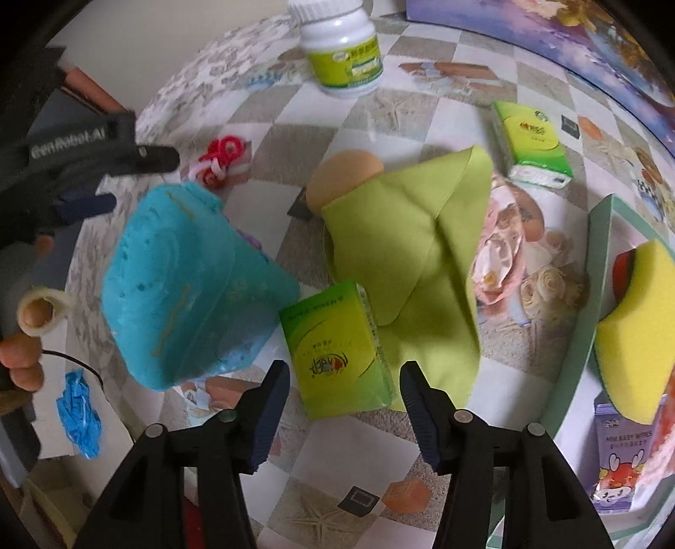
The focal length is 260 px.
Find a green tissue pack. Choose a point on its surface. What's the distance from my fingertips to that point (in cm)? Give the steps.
Where the fingertips would meet: at (344, 369), depth ~ 12.9 cm
Green tissue pack: at (338, 351), depth ~ 12.4 cm
Forward = object depth - fingertip depth = 12.4 - 12.9 = -0.5 cm
Right of the fingertips ~ -0.3 cm
Down from the fingertips ~ -1.1 cm
Total distance = sqrt(forward**2 + right**2 + down**2) = sqrt((-0.5)**2 + (-0.3)**2 + (-1.1)**2) = 1.2 cm
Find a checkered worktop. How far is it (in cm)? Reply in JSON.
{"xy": [422, 127], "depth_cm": 15.5}
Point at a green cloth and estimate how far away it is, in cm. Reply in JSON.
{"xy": [422, 237], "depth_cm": 11.8}
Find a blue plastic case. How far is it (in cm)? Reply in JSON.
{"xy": [182, 287], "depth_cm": 7.7}
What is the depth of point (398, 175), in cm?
11.6
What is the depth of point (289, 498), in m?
0.143
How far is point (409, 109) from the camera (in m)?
0.160
